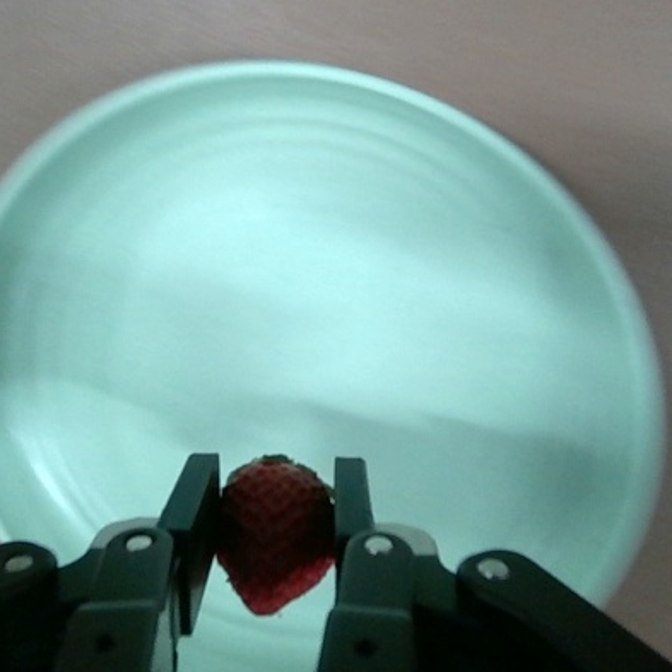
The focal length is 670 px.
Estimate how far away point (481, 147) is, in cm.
15.8
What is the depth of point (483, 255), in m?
0.18
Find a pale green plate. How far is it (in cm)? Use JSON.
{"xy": [248, 260], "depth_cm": 19.4}
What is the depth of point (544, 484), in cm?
19.1
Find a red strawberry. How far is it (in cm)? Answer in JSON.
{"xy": [274, 551], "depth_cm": 14.3}
